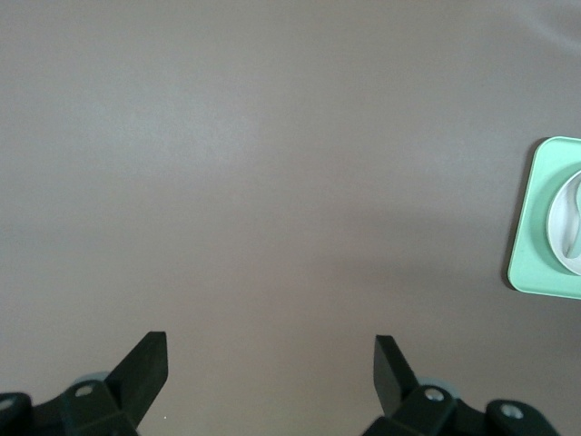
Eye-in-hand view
the spot at pixel [12, 319] observed depth:
62.1 centimeters
camera depth of the spot at pixel [306, 219]:
59.6 centimeters
range to the spot at pixel [310, 43]:
55.9 centimeters
